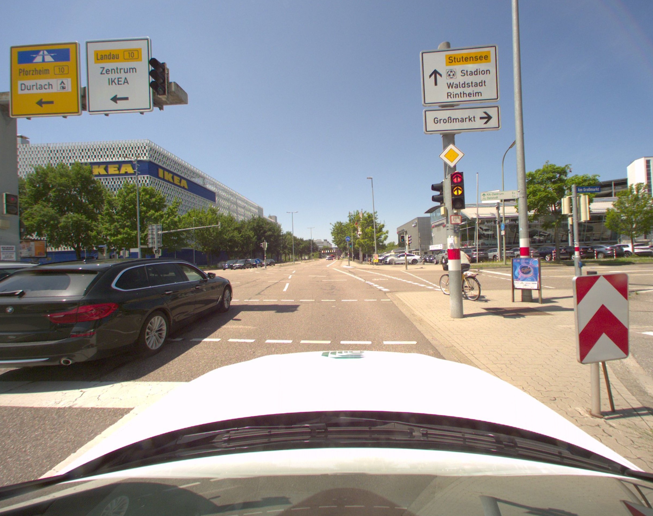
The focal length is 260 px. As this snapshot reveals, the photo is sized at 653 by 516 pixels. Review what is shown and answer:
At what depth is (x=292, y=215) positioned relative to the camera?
5170 centimetres

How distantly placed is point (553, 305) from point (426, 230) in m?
71.0

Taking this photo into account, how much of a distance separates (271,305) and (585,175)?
2343 cm

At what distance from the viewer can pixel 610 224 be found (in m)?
23.8

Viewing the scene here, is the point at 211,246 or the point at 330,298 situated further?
the point at 211,246

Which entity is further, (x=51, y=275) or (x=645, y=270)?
(x=645, y=270)

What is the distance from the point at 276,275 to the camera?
20.6 metres

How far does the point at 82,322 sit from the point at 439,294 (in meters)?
8.81

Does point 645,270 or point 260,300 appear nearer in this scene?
point 260,300

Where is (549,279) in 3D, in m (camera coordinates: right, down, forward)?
(10.65, 1.00, 11.96)

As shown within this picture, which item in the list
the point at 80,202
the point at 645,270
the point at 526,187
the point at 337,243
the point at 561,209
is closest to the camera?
the point at 561,209

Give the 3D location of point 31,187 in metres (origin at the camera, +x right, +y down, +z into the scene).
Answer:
(-49.26, -11.77, 46.31)

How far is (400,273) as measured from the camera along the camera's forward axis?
1794 centimetres

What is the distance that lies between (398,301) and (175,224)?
5228cm

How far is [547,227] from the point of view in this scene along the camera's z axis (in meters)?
21.0

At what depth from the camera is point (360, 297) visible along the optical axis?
884 cm

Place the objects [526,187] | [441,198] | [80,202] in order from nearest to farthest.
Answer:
[441,198] < [526,187] < [80,202]

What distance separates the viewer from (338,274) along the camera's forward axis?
1917cm

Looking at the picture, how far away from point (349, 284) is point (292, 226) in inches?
1593

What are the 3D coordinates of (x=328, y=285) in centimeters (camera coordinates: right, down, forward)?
(14, 131, 1269)

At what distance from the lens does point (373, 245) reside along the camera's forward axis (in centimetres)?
3237

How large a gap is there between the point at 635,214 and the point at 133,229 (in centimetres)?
6391

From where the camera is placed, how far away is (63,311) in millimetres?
2971
